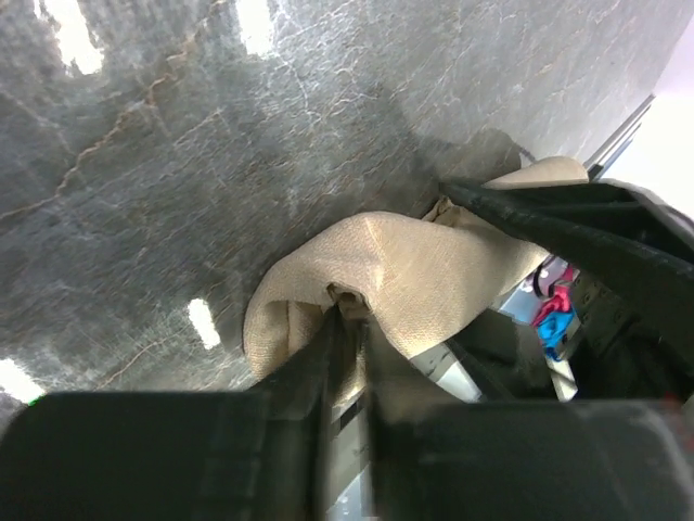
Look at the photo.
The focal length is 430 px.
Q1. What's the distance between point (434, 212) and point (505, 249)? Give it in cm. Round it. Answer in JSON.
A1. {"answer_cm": 4}

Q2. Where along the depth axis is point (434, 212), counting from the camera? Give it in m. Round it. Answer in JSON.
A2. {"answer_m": 0.21}

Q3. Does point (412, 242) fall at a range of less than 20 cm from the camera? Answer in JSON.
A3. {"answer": true}

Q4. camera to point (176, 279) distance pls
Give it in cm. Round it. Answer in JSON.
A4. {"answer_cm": 11}

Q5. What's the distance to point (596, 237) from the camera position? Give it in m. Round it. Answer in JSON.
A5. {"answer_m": 0.14}

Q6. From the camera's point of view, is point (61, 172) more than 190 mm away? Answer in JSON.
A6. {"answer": false}

